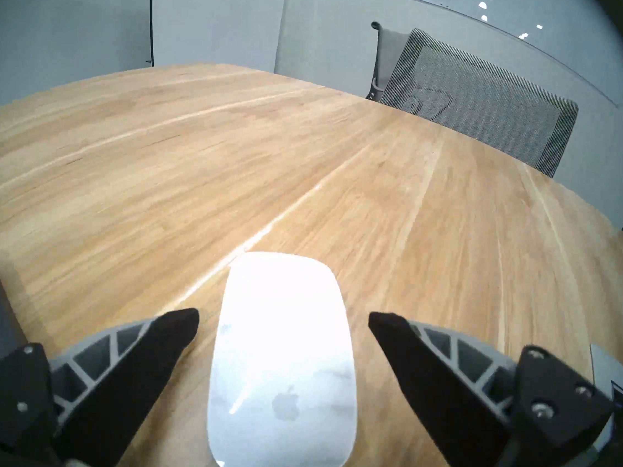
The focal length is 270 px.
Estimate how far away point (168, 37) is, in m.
1.429
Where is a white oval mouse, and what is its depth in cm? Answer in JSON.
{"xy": [282, 401], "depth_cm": 9.7}
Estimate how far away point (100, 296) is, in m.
0.129
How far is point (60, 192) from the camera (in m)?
0.182
